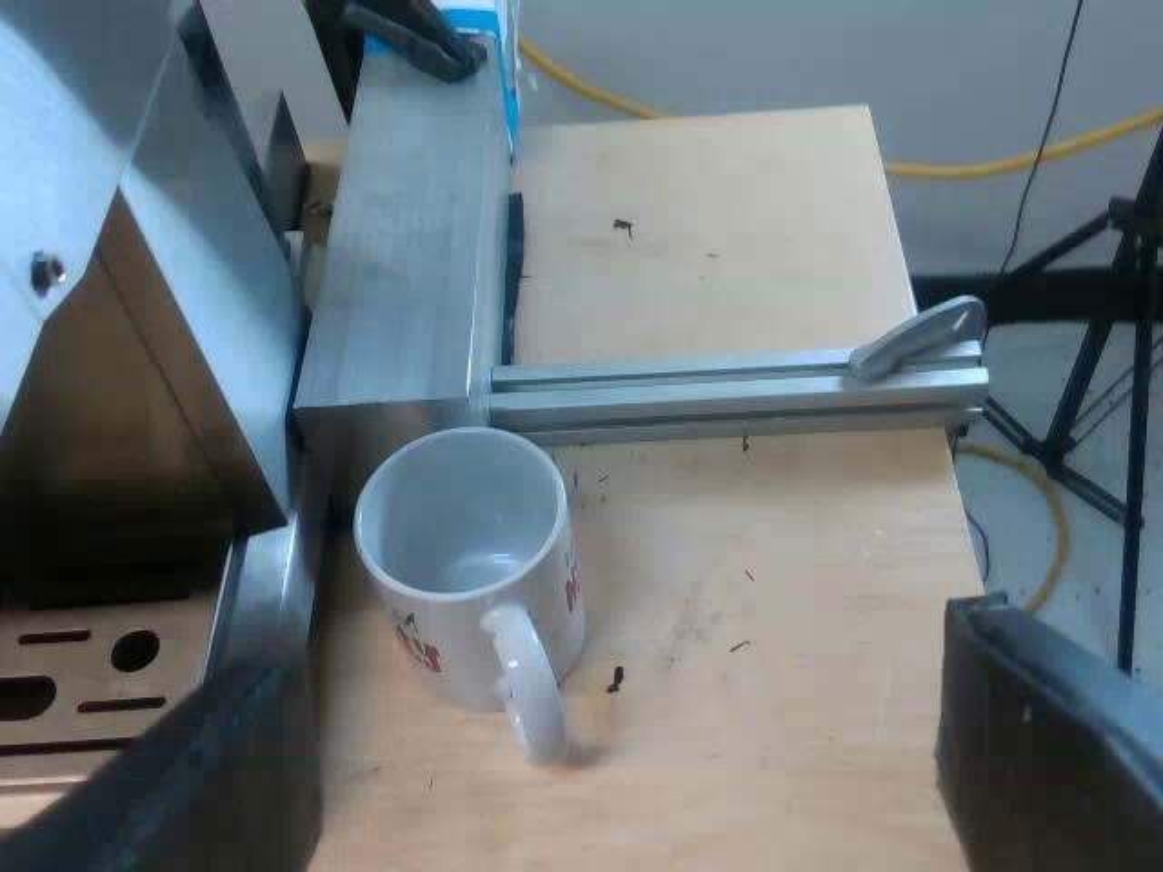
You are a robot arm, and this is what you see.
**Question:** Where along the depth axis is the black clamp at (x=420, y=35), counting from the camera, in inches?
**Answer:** 25.1 in.

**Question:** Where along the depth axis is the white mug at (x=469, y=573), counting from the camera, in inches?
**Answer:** 18.8 in.

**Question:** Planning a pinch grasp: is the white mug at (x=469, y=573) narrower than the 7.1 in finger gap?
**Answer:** Yes.

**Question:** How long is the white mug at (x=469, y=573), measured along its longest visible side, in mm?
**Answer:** 119 mm.

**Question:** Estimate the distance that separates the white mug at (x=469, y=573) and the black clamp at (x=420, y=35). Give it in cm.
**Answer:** 33.6 cm.

